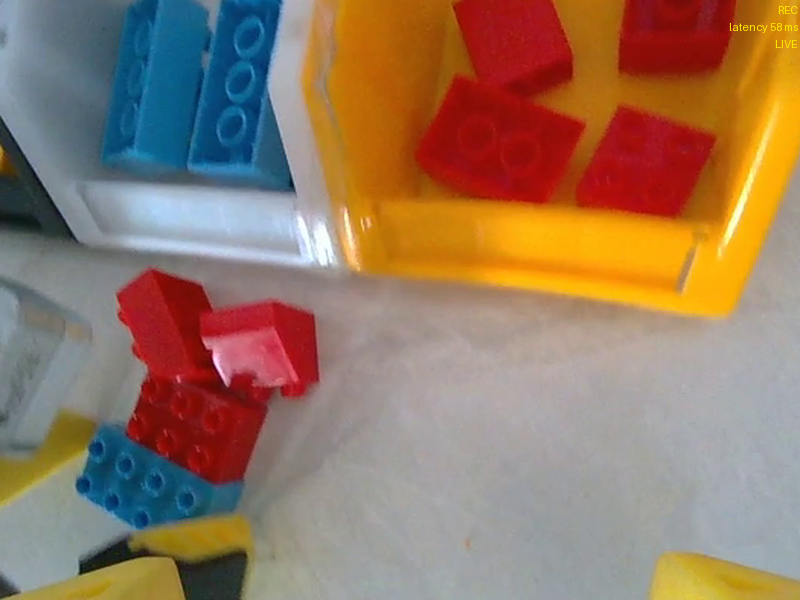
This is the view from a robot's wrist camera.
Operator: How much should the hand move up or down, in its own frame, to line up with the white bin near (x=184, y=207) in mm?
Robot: up: 28mm
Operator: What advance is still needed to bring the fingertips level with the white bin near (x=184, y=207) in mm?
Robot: about 146mm
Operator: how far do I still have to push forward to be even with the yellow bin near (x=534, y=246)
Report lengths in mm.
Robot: about 107mm
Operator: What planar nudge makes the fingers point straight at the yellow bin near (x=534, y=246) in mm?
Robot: right: 37mm, up: 25mm
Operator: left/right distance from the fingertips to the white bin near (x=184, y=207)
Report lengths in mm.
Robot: left: 80mm
